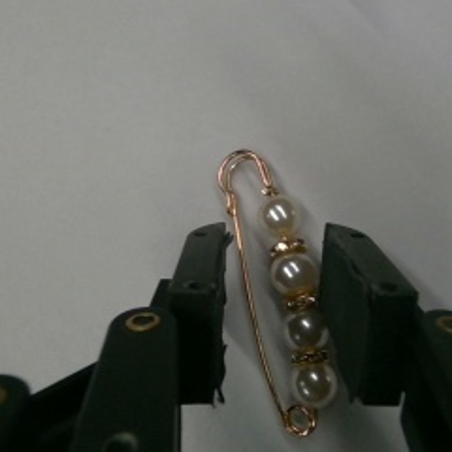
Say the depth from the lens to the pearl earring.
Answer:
Around 3.6in.
